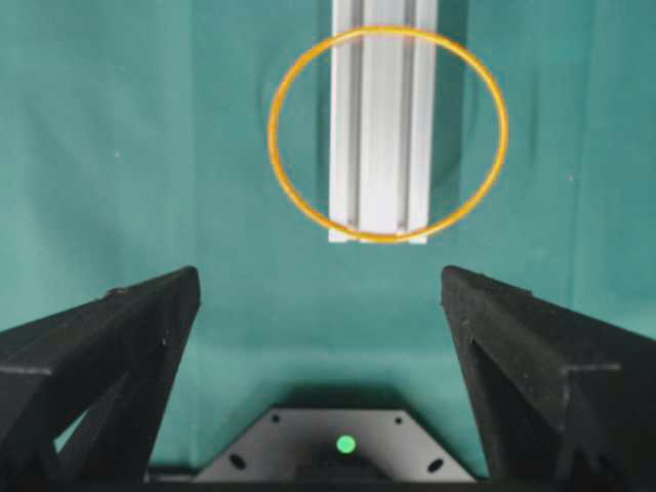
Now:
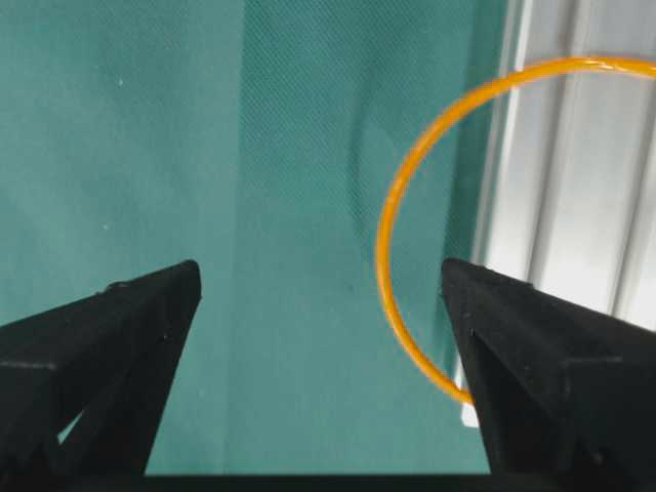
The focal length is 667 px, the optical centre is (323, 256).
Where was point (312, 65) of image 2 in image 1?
[229, 49]
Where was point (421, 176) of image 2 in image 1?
[298, 108]
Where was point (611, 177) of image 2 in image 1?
[395, 93]
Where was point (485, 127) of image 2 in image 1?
[330, 76]
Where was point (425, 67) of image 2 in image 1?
[292, 44]
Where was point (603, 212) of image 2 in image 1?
[394, 113]
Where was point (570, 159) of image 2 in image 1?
[371, 84]
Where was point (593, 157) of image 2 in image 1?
[383, 82]
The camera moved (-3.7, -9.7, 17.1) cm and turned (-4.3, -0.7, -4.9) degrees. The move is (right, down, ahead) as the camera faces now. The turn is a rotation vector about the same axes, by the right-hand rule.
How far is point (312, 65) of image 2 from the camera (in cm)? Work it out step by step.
Same point in image 1: (229, 49)
Lens distortion: small
Without the rotation = (229, 49) rotated by (4.3, 0.7, 4.9) degrees = (256, -14)
Disparity in y = -14 − 65 = -79 px
Pixels from centre = -14 − 256 = -270 px
Depth = (focal length × move down − pixels from centre × move ahead) / disparity = (667 × (-9.7) − (-270) × 17.1) / (-79) = (-6469.9 − (-4617)) / (-79) = -1852.9 / (-79) = 23.5 cm
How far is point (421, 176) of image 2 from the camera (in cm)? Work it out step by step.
Same point in image 1: (298, 108)
Lens distortion: small
Without the rotation = (298, 108) rotated by (4.3, 0.7, 4.9) degrees = (321, 53)
Disparity in y = 53 − 176 = -123 px
Pixels from centre = 53 − 256 = -203 px
Depth = (focal length × move down − pixels from centre × move ahead) / disparity = (667 × (-9.7) − (-203) × 17.1) / (-123) = (-6469.9 − (-3471.3)) / (-123) = -2998.6 / (-123) = 24.4 cm
